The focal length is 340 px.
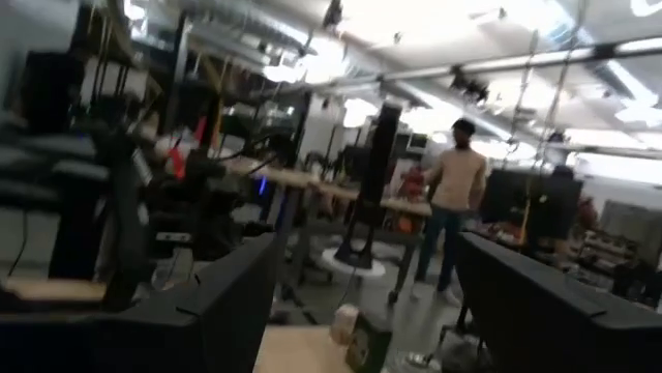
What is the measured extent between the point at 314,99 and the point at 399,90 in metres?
1.360

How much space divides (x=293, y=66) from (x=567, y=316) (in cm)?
556.7

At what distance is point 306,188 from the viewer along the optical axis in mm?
2806

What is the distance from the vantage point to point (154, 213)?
1.459ft

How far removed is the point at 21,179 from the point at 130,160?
1.898 feet

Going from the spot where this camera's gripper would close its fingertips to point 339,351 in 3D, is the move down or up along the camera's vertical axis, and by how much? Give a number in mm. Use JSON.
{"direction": "down", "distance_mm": 234}

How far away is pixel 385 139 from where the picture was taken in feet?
6.227

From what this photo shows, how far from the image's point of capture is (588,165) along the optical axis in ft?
15.718

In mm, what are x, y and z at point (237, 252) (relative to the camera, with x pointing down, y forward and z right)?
(17, 89, -25)

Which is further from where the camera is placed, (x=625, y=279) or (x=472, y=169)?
(x=472, y=169)

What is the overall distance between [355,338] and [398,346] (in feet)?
7.272

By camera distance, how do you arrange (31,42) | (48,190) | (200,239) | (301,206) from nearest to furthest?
1. (200,239)
2. (48,190)
3. (301,206)
4. (31,42)

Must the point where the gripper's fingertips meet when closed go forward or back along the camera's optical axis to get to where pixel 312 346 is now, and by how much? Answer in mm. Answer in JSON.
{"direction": "forward", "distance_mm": 406}

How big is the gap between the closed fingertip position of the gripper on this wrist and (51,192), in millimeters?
1157

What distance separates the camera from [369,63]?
5.072 m

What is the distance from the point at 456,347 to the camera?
2.678m

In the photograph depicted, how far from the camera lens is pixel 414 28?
407.3 cm

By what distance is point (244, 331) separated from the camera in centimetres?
7.9

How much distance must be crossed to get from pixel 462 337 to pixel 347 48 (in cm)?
403.3

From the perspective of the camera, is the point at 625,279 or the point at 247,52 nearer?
the point at 625,279

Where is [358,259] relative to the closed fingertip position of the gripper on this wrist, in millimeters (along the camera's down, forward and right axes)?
(392, 1857, 136)

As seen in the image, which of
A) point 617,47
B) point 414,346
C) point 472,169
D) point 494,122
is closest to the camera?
point 617,47

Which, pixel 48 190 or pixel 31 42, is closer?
pixel 48 190

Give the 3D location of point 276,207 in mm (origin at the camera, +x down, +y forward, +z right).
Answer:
(172, 3086, -516)

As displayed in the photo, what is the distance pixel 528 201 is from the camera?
7.643ft

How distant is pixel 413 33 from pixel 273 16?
1.855 metres

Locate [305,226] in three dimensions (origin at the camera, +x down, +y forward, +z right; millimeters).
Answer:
(302, 2730, -223)
